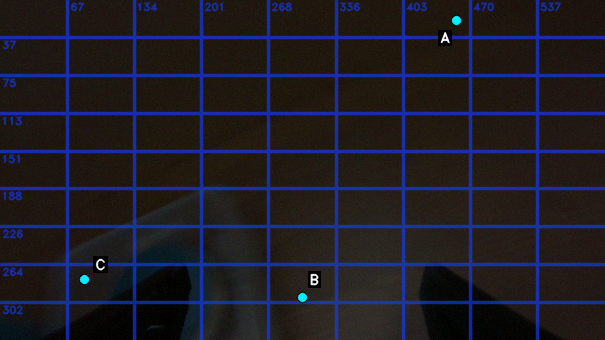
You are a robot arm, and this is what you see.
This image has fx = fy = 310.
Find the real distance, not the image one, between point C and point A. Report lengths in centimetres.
80.9 centimeters

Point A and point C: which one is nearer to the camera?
point C

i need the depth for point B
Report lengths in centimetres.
45.8 centimeters

